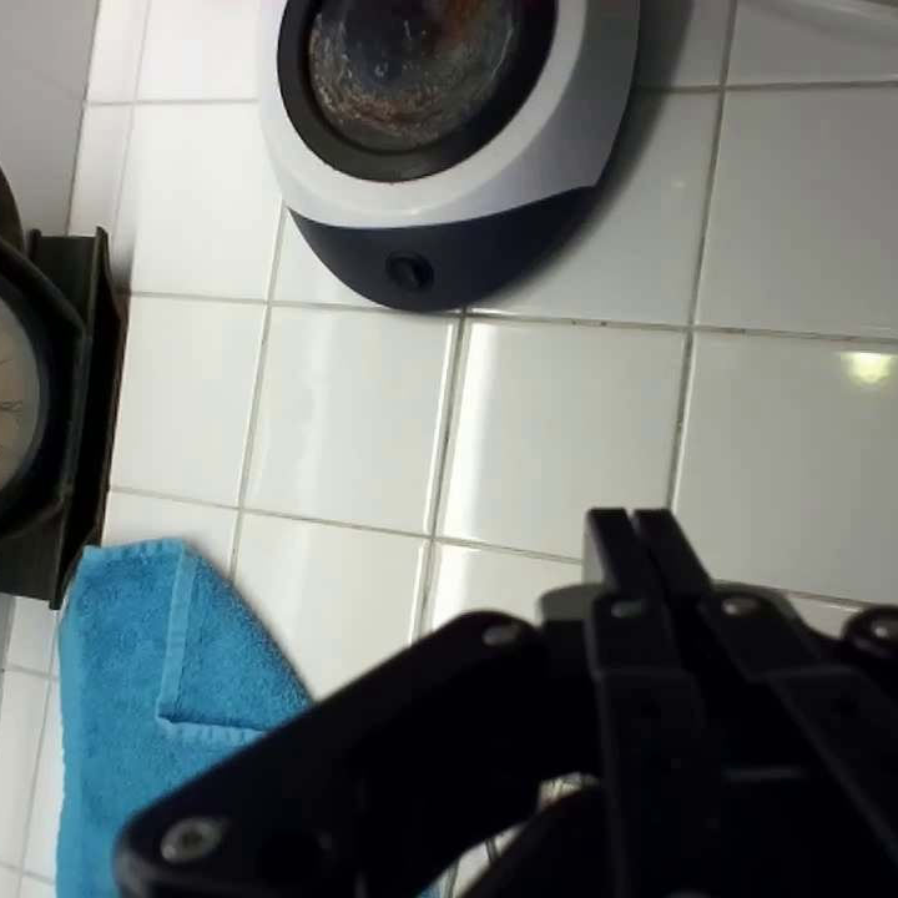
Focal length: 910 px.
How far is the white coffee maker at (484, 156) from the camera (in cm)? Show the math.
Real size ≈ 16.3 cm
Endpoints: (270, 156), (611, 156)
Apparent size = 611 - 270 = 341 px
Distance = focal length * real size / apparent size = 910 * 16.3 / 341 = 43.5 cm
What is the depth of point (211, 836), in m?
0.086
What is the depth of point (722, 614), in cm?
12.6
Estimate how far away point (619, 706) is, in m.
0.098
